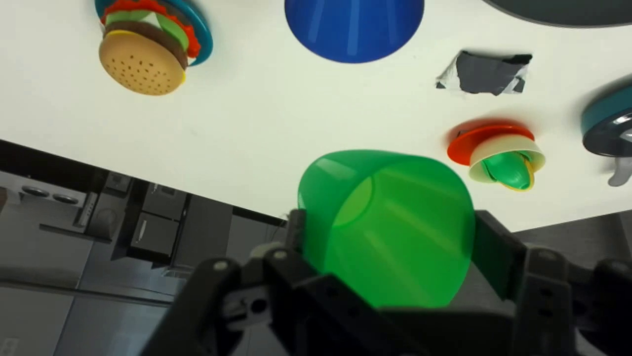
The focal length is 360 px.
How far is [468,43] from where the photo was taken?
12.74 inches

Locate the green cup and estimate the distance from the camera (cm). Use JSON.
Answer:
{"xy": [395, 257], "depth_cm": 18.8}

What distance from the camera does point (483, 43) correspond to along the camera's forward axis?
0.32 m

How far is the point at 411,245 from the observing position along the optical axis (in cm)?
18.5

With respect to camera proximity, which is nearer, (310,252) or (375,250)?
(310,252)

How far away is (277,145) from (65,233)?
263.0 cm

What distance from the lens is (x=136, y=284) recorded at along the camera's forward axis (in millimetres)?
2744

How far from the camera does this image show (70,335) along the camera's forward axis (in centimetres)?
246.3

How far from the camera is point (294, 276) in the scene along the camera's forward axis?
106mm

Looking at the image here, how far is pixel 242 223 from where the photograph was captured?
305.4 cm

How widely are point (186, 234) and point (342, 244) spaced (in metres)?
1.96

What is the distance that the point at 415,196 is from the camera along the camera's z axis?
7.34 inches

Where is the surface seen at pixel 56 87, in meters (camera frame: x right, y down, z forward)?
(-0.324, -0.113, 0.450)

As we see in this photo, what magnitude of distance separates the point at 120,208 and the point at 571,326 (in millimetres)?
2608

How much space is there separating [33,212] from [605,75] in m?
3.06

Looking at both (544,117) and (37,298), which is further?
(37,298)

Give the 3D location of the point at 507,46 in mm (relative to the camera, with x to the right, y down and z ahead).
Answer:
(168, -117, 319)

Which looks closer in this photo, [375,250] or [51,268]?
[375,250]
